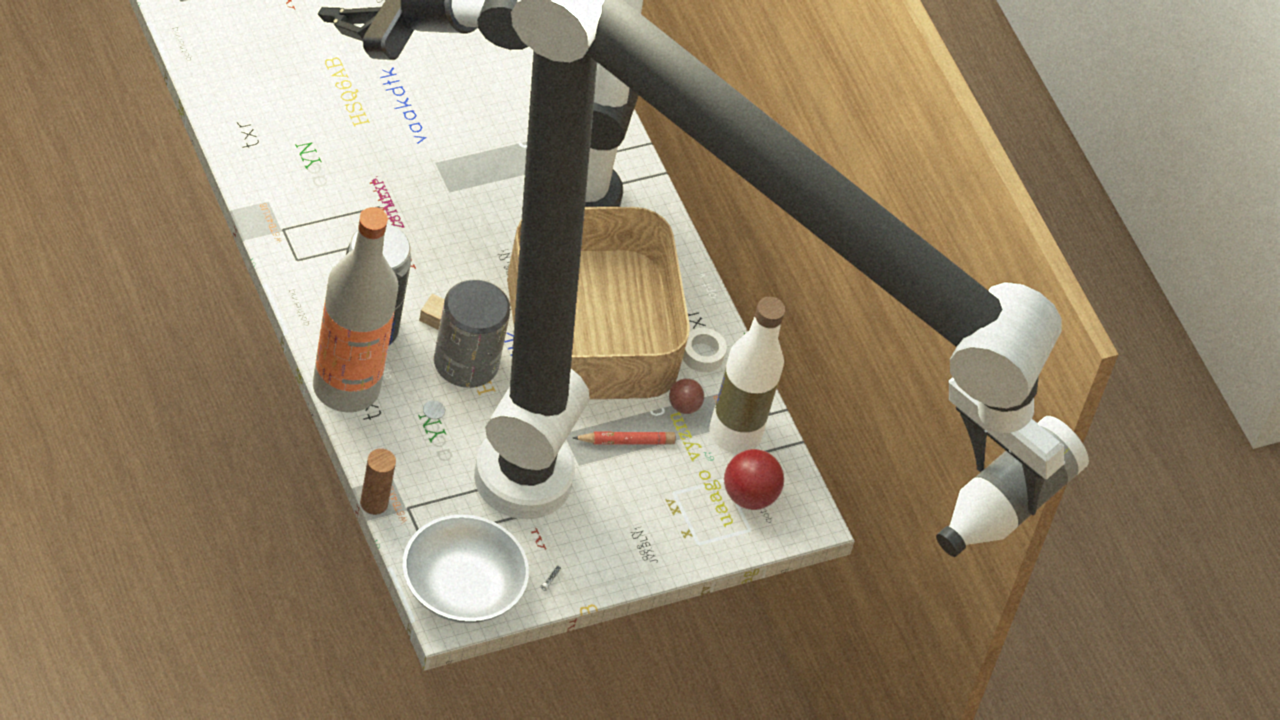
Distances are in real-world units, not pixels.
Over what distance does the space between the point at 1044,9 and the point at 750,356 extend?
1.76 meters

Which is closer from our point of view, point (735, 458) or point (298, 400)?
point (735, 458)

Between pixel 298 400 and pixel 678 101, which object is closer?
pixel 678 101

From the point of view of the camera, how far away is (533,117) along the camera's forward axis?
438.1 cm

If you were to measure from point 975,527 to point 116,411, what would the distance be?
5.781 feet

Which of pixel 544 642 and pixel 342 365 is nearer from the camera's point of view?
pixel 342 365

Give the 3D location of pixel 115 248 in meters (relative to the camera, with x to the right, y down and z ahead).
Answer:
(-0.716, -0.152, 6.076)

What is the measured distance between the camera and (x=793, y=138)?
168.29 inches

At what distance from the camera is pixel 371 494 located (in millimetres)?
4795

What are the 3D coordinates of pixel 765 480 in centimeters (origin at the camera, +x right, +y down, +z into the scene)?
(13.7, 13.2, 485.5)

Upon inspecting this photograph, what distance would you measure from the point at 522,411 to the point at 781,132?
595 millimetres

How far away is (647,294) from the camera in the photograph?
505.4 centimetres

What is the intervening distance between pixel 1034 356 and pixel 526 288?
0.59 meters

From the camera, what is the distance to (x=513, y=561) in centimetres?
479.1

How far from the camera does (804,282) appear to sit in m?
5.49

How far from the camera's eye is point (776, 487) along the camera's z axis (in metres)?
4.87

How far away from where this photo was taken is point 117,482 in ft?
19.20
